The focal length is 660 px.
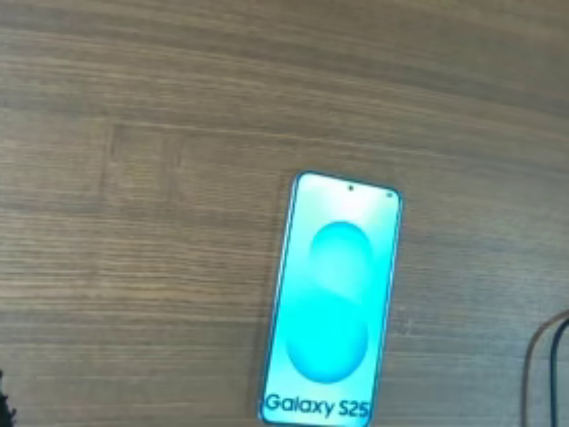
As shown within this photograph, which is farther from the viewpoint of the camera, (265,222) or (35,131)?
(265,222)

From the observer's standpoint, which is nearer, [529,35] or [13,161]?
[13,161]

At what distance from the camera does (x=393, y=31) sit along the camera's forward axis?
16.63 inches

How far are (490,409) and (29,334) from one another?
286 millimetres

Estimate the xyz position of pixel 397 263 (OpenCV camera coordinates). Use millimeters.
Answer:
(72, 31, 414)

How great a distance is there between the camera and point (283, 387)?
1.252 ft

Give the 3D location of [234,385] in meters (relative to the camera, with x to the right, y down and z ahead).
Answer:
(-0.027, 0.097, 0.380)

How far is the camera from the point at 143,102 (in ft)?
1.22

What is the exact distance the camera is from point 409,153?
421mm

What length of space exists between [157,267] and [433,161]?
188 mm

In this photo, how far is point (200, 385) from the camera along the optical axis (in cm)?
37.4

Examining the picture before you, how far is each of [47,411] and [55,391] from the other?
0.42 inches

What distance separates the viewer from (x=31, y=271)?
351 millimetres

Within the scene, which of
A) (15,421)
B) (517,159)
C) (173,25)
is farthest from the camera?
(517,159)

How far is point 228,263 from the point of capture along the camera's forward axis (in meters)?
0.38

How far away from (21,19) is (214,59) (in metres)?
0.10

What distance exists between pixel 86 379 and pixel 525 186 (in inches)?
11.99

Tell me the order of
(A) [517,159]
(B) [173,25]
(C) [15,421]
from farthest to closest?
(A) [517,159] → (B) [173,25] → (C) [15,421]

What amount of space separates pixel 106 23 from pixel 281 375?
0.724ft

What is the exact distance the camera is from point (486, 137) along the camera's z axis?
0.44 meters

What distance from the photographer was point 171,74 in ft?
1.24

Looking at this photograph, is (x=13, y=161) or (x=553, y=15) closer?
(x=13, y=161)

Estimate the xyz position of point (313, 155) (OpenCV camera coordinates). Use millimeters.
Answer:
(19, -36, 401)
